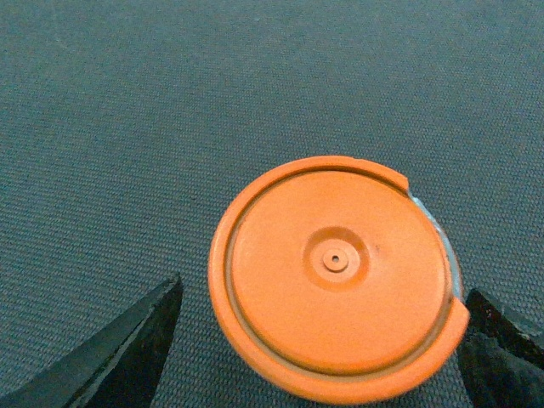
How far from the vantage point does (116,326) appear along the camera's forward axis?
0.256ft

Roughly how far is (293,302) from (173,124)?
0.150 meters

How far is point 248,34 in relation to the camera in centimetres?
23.8

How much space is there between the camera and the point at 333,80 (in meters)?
0.207

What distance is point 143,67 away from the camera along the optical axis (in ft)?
0.729

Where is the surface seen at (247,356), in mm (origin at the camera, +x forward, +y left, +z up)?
(72, 6, -30)

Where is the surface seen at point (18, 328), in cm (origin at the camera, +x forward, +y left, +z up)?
(13.6, 10.4, -4.7)

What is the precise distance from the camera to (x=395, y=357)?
0.235 ft

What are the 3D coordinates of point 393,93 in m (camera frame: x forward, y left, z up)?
(0.199, -0.067, 0.069)

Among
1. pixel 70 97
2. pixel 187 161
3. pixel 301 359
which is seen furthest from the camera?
pixel 70 97

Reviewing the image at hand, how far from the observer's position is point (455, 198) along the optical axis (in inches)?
6.26

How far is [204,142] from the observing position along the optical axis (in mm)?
183

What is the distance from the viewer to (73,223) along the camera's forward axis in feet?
0.525

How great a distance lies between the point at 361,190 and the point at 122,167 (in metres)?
0.139

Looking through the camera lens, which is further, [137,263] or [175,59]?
[175,59]

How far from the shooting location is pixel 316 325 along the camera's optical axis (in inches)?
2.84

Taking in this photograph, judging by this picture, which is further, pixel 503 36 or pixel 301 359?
pixel 503 36

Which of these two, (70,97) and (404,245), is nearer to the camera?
(404,245)

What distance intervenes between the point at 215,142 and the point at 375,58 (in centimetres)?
11.9

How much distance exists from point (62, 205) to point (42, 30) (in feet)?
0.568

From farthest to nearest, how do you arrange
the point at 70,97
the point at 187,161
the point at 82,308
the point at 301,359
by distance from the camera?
the point at 70,97 → the point at 187,161 → the point at 82,308 → the point at 301,359

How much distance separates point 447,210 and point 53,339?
0.174 meters

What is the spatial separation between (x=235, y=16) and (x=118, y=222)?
181 millimetres
